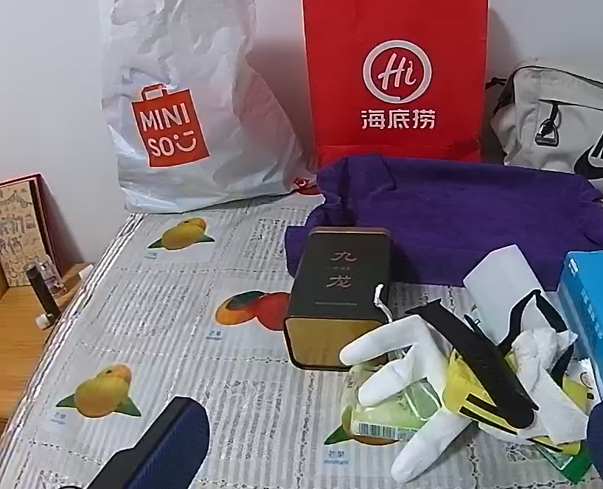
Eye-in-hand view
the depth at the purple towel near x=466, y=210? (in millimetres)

The purple towel near x=466, y=210 sits about 532 mm away.

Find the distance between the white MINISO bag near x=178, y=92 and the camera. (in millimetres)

484 mm or so.

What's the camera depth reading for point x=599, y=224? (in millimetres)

It's roughly 441 mm from the lens.

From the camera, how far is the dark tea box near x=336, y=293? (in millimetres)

Looks like 350 mm.

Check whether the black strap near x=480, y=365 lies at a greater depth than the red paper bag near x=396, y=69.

No.

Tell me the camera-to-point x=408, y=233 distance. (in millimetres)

504 mm.

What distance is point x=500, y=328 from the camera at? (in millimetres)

About 302 mm from the camera.

